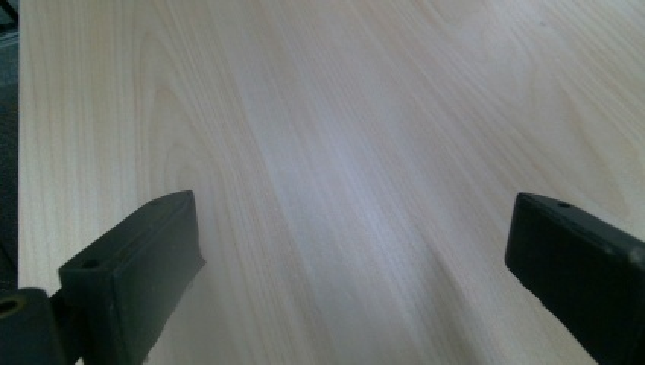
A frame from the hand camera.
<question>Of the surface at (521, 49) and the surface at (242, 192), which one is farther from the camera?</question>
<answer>surface at (521, 49)</answer>
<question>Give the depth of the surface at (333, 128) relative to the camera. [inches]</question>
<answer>6.2</answer>
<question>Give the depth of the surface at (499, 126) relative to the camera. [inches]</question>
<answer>6.1</answer>
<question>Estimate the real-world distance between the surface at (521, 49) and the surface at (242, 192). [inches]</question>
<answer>6.4</answer>
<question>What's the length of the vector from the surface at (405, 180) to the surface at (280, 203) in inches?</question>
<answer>2.2</answer>
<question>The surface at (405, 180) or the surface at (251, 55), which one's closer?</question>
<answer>surface at (405, 180)</answer>
